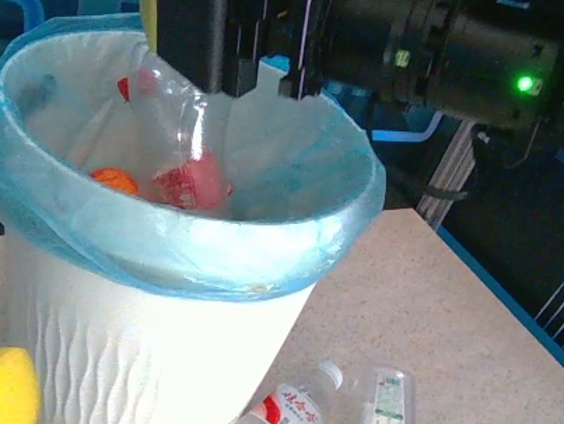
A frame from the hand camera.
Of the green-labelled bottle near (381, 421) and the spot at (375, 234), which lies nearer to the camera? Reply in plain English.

Measured from the camera, the closer of the green-labelled bottle near (381, 421) and the spot at (375, 234) is the green-labelled bottle near (381, 421).

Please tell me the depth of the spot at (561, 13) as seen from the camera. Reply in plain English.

Relative to the camera, the spot at (561, 13) sits at a depth of 217 mm.

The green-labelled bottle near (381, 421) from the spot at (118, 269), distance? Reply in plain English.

The segment joining the green-labelled bottle near (381, 421) and the spot at (118, 269) has a length of 329 mm.

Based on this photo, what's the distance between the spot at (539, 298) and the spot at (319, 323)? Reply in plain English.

The segment joining the spot at (539, 298) and the spot at (319, 323) has a length of 372 mm.

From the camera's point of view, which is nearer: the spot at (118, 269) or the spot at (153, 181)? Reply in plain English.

Looking at the spot at (118, 269) and the spot at (153, 181), what sits nearer the lens is the spot at (118, 269).

